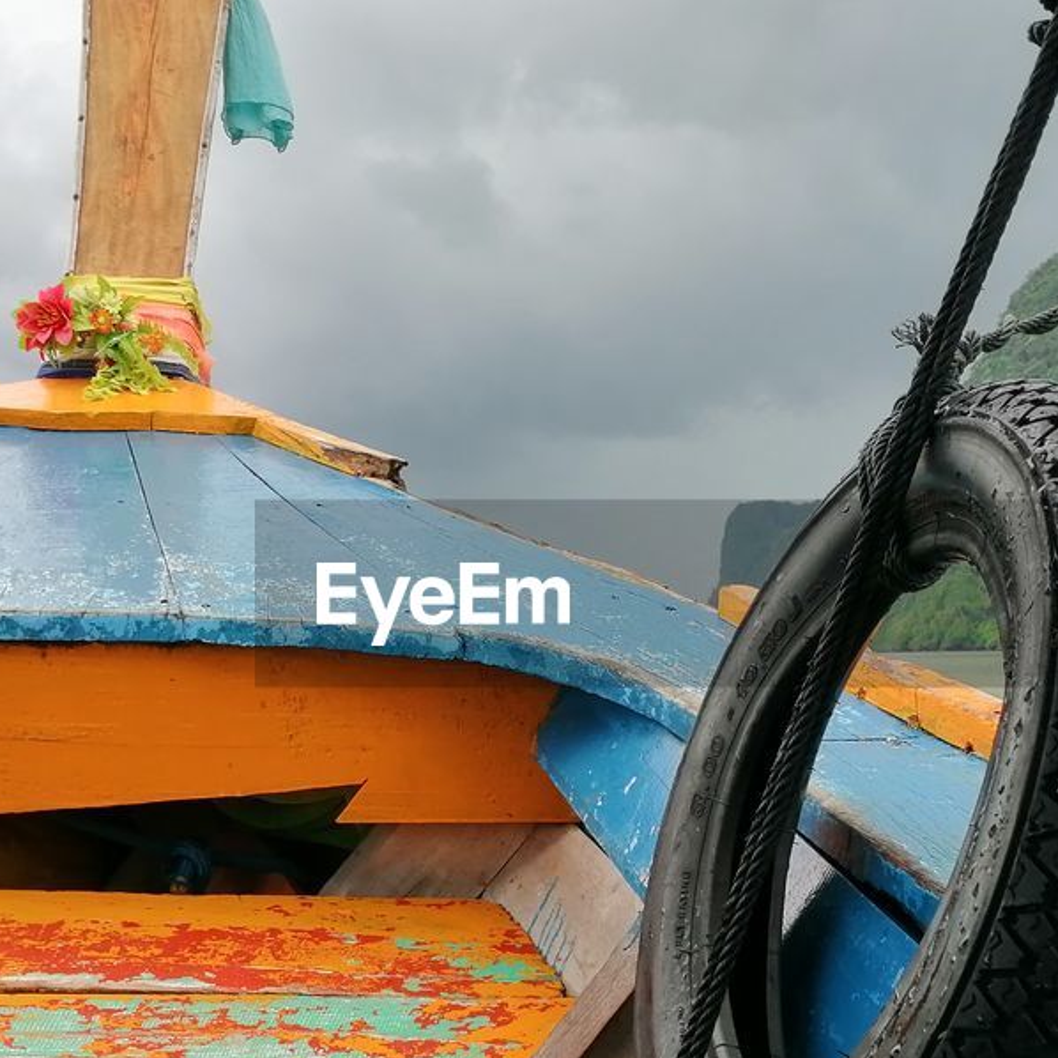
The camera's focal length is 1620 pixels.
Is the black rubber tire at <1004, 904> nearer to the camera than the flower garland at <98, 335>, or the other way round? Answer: the black rubber tire
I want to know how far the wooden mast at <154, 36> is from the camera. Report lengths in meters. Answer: 2.72 meters
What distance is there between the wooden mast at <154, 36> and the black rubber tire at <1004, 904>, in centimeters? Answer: 247 centimeters
